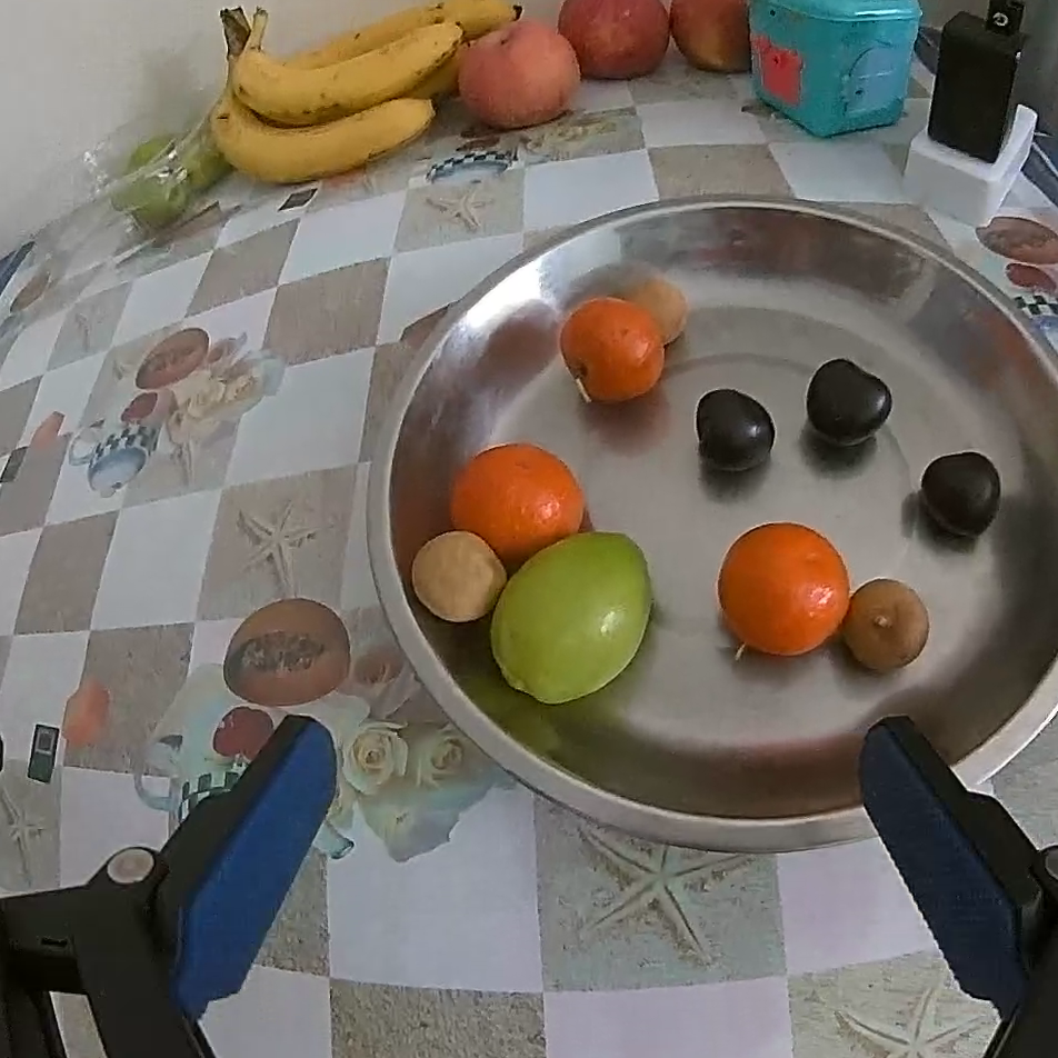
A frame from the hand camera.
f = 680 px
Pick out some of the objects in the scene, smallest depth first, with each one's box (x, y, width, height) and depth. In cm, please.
green fruit: [491, 532, 160, 173], 17.1 cm
dark brown chestnut: [920, 451, 81, 87], 18.8 cm
dark brown chestnut: [807, 358, 84, 89], 20.4 cm
dark brown chestnut: [696, 388, 79, 84], 20.7 cm
black power adapter: [928, 3, 94, 159], 23.1 cm
red peach: [458, 18, 122, 111], 31.3 cm
yellow banana: [230, 9, 232, 118], 32.5 cm
yellow banana: [209, 90, 226, 93], 34.7 cm

